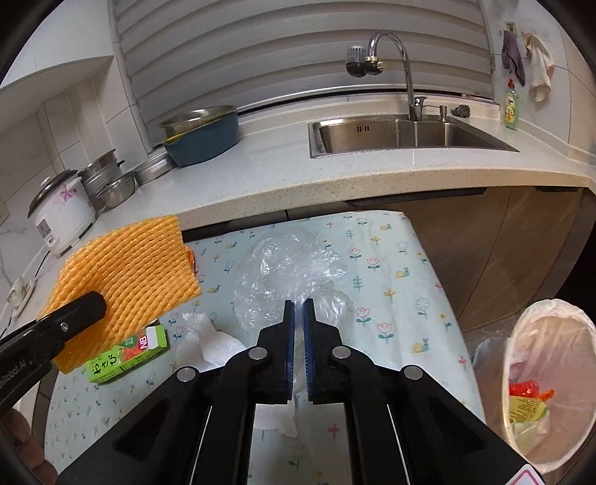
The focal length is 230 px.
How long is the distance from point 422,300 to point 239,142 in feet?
2.44

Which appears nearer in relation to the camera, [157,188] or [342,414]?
[342,414]

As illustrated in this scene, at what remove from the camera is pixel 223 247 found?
385 millimetres

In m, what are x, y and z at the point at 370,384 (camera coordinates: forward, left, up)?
(0.062, -0.022, -0.042)

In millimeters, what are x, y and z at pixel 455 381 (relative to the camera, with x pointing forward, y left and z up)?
(150, -143, -119)

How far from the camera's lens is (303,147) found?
50.4 centimetres

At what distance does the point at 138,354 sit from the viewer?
0.720 ft

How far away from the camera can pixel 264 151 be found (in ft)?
1.82

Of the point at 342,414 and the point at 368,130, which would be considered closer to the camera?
the point at 342,414

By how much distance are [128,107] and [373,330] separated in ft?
3.97

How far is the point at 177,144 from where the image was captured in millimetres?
580

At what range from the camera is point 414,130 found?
67.2 centimetres

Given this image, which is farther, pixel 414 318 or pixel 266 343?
pixel 414 318

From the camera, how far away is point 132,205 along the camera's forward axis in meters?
0.54

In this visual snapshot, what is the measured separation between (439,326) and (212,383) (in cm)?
22.0

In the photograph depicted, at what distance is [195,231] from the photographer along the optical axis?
420 millimetres

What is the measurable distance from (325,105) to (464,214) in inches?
24.82
